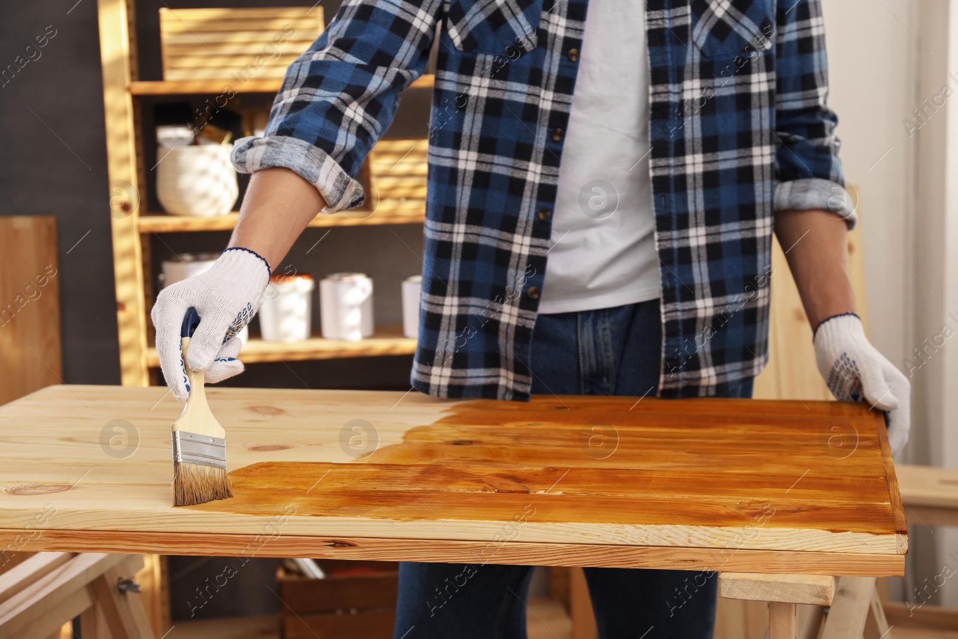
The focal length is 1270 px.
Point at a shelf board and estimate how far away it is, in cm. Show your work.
Location: (224, 85)
Edges: (129, 88), (434, 79)
Apparent size = √((434 − 129)² + (88 − 79)²) = 305 px
True size ≈ 54.9 cm
Distance = focal length × true size / apparent size = 1270 × 54.9 / 305 = 228.6 cm
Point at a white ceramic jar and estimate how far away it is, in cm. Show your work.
Location: (196, 180)
Edges: (156, 176), (238, 185)
Apparent size = √((238 − 156)² + (185 − 176)²) = 82 px
True size ≈ 14.9 cm
Distance = focal length × true size / apparent size = 1270 × 14.9 / 82 = 230.8 cm
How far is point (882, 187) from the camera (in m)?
2.37
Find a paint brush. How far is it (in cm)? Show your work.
Location: (197, 439)
Edges: (190, 306), (201, 502)
Apparent size = √((201 − 190)² + (502 − 306)²) = 196 px
True size ≈ 19.5 cm
Distance = focal length × true size / apparent size = 1270 × 19.5 / 196 = 126.4 cm
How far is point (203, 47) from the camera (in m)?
2.28
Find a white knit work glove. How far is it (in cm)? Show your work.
Location: (215, 318)
Edges: (170, 389), (252, 251)
Apparent size = √((252 − 170)² + (389 − 251)²) = 161 px
True size ≈ 16.6 cm
Distance = focal length × true size / apparent size = 1270 × 16.6 / 161 = 130.9 cm
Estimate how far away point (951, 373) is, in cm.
220.7
